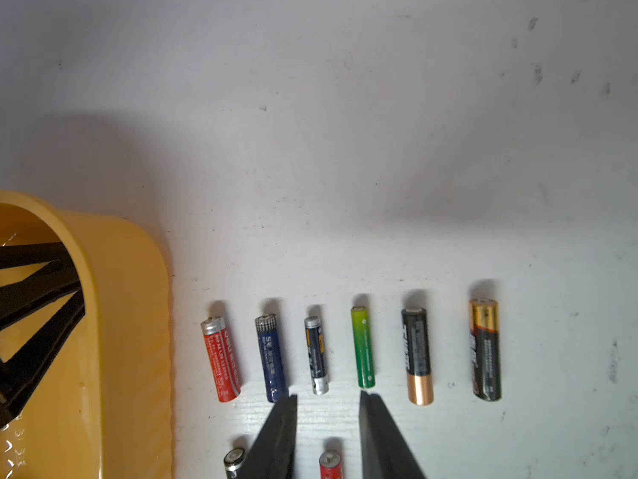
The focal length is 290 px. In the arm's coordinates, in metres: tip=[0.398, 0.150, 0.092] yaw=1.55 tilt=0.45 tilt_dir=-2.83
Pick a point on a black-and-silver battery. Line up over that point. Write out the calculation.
Black-and-silver battery: pixel (314, 335)
Going straight down, the gripper lands at: (345, 331)
Offset right in the image ~ -0.018 m
Offset up in the image ~ 0.000 m
Image right, in the arm's axes = (cos(yaw), sin(yaw)) = (cos(1.55), sin(1.55)) = (0.021, 1.000)
Image up, in the arm's axes = (-sin(yaw), cos(yaw)) = (-1.000, 0.021)
Move = offset right * image right + offset up * image up = -0.018 * (0.021, 1.000) + 0.000 * (-1.000, 0.021) = (0.000, -0.018) m
Target = tip + move = (0.398, 0.150) + (0.000, -0.018) = (0.398, 0.132) m
Length of the move = sqrt(0.000**2 + (-0.018)**2) = 0.018 m
Already lined up (within 0.02 m)? 0.018 < 0.02, so yes
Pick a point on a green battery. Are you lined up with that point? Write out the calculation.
Green battery: pixel (365, 371)
Going straight down, the gripper lands at: (345, 331)
Offset right in the image ~ 0.012 m
Offset up in the image ~ -0.018 m
Image right, in the arm's axes = (cos(yaw), sin(yaw)) = (cos(1.55), sin(1.55)) = (0.021, 1.000)
Image up, in the arm's axes = (-sin(yaw), cos(yaw)) = (-1.000, 0.021)
Move = offset right * image right + offset up * image up = 0.012 * (0.021, 1.000) + (-0.018) * (-1.000, 0.021) = (0.018, 0.012) m
Target = tip + move = (0.398, 0.150) + (0.018, 0.012) = (0.416, 0.162) m
Length of the move = sqrt(0.018**2 + 0.012**2) = 0.022 m
Lined up (within 0.02 m)? 0.022 >= 0.02, so no
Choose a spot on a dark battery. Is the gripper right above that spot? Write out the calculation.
Dark battery: pixel (485, 353)
Going straight down, the gripper lands at: (345, 331)
Offset right in the image ~ 0.074 m
Offset up in the image ~ -0.003 m
Image right, in the arm's axes = (cos(yaw), sin(yaw)) = (cos(1.55), sin(1.55)) = (0.021, 1.000)
Image up, in the arm's axes = (-sin(yaw), cos(yaw)) = (-1.000, 0.021)
Move = offset right * image right + offset up * image up = 0.074 * (0.021, 1.000) + (-0.003) * (-1.000, 0.021) = (0.005, 0.074) m
Target = tip + move = (0.398, 0.150) + (0.005, 0.074) = (0.403, 0.224) m
Length of the move = sqrt(0.005**2 + 0.074**2) = 0.074 m
Lined up (within 0.02 m)? 0.074 >= 0.02, so no
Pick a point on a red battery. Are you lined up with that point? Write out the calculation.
Red battery: pixel (217, 337)
Going straight down, the gripper lands at: (345, 331)
Offset right in the image ~ -0.076 m
Offset up in the image ~ -0.004 m
Image right, in the arm's axes = (cos(yaw), sin(yaw)) = (cos(1.55), sin(1.55)) = (0.021, 1.000)
Image up, in the arm's axes = (-sin(yaw), cos(yaw)) = (-1.000, 0.021)
Move = offset right * image right + offset up * image up = -0.076 * (0.021, 1.000) + (-0.004) * (-1.000, 0.021) = (0.002, -0.076) m
Target = tip + move = (0.398, 0.150) + (0.002, -0.076) = (0.400, 0.074) m
Length of the move = sqrt(0.002**2 + (-0.076)**2) = 0.076 m
Lined up (within 0.02 m)? 0.076 >= 0.02, so no
